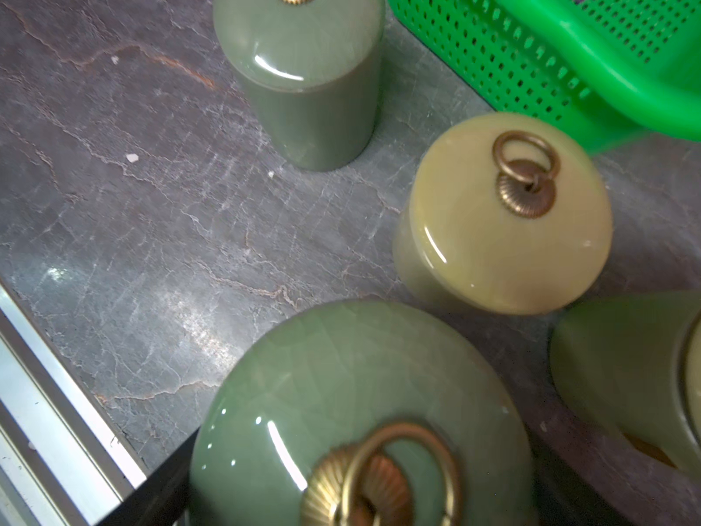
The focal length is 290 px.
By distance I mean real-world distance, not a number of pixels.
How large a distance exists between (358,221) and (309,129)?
0.07m

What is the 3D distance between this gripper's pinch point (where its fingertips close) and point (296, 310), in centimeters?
11.0

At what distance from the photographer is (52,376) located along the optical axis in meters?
0.20

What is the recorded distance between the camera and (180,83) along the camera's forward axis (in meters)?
0.23

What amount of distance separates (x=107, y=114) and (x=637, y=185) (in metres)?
0.39

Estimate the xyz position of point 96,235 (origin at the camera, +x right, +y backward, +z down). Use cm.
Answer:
(-17.7, -20.9, -1.8)

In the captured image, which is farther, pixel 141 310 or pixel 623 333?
pixel 141 310

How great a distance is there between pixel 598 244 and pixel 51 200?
0.33 metres

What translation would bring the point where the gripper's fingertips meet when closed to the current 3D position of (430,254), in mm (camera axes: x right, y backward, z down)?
(28, -17, -53)

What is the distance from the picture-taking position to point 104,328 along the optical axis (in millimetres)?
199

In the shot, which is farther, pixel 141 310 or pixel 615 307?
pixel 141 310

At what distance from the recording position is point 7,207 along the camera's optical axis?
0.703 ft

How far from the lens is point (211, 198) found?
21.1 cm

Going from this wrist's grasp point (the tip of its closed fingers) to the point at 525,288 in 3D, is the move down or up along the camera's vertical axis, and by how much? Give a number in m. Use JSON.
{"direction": "up", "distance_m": 0.041}

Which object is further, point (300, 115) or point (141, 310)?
point (141, 310)

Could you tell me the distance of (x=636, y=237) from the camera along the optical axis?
0.648 ft

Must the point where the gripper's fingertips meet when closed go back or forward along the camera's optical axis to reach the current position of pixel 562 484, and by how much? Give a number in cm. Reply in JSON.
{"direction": "back", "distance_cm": 3.6}

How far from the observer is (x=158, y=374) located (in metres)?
0.19

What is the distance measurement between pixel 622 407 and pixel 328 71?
19.3 cm

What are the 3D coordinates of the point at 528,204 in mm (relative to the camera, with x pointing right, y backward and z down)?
(63, -103, -20)

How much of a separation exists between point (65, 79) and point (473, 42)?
0.984 feet

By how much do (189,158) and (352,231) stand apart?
0.13 metres

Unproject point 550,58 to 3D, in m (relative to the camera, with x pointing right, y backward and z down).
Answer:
(0.100, -0.144, -0.095)

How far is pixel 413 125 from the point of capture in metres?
0.21

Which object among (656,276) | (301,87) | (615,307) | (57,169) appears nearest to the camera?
(301,87)

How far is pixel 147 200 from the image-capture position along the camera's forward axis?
0.21 meters

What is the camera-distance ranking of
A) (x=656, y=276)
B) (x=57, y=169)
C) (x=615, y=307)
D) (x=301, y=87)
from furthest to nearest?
1. (x=57, y=169)
2. (x=656, y=276)
3. (x=615, y=307)
4. (x=301, y=87)
